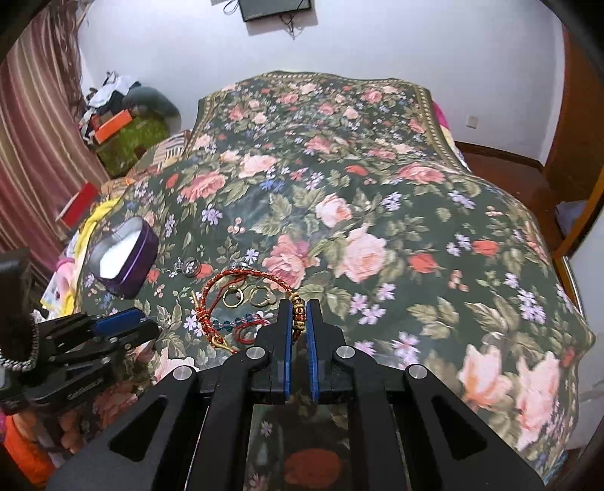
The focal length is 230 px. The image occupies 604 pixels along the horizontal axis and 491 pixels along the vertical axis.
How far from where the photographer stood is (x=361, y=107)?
52.0 cm

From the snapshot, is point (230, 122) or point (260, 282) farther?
point (230, 122)

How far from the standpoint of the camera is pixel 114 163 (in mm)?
1199

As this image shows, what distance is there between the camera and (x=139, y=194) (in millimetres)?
319

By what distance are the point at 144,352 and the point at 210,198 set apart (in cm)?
17.1

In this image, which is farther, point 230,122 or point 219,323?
point 230,122

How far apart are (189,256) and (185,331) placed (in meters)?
0.08

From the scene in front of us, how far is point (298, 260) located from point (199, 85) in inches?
62.35

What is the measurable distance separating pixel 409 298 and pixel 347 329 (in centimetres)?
3.9

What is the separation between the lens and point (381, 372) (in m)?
0.07

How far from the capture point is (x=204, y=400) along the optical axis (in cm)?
6.2

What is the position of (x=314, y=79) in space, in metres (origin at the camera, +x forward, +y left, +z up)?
(0.590, -0.063, 0.535)

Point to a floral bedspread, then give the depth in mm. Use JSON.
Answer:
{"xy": [340, 211], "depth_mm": 205}

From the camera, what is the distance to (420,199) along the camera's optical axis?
0.17 meters

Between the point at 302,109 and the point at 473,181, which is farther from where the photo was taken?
the point at 302,109

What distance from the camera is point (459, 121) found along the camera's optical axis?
1.07 m

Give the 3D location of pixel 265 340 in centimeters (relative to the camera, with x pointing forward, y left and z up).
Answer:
(8.9, 1.1, -3.7)

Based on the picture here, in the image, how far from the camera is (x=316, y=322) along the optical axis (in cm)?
10.0

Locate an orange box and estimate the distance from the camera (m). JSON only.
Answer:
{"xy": [113, 126], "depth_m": 0.963}
